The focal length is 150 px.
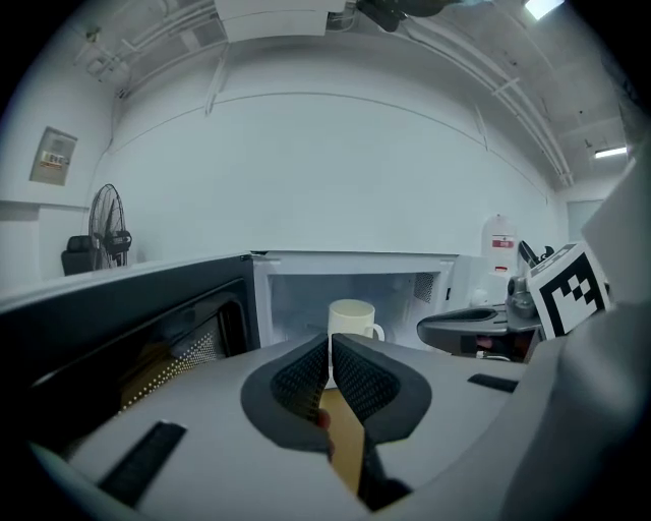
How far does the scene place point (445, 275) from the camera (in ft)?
0.753

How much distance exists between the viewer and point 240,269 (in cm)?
14.0

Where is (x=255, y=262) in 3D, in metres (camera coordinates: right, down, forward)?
(-0.085, 0.003, 0.175)

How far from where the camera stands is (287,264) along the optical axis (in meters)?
0.186

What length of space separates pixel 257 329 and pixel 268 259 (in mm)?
92

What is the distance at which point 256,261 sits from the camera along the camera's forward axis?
17.6 cm

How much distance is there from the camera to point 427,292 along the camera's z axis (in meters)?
0.263

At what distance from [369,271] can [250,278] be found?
151 millimetres

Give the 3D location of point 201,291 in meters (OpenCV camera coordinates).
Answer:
(-0.087, 0.022, 0.089)

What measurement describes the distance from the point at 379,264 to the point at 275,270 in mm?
139

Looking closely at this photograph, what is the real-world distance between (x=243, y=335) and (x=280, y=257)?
0.321ft

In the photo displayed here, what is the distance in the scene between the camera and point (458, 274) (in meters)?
0.224

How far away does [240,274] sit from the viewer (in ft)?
0.461

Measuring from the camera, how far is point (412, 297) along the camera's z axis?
311mm

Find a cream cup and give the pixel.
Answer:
[351, 319]
